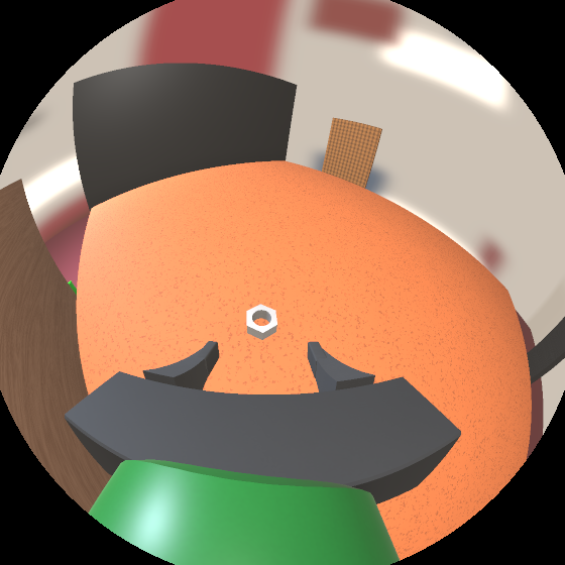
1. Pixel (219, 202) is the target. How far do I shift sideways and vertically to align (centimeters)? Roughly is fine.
left by 14 cm, then up by 23 cm
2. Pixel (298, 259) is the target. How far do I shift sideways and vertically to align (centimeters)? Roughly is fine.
right by 5 cm, then up by 7 cm
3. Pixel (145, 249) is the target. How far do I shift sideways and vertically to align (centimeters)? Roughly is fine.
left by 23 cm, then up by 10 cm
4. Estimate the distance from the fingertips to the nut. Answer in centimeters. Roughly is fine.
~8 cm
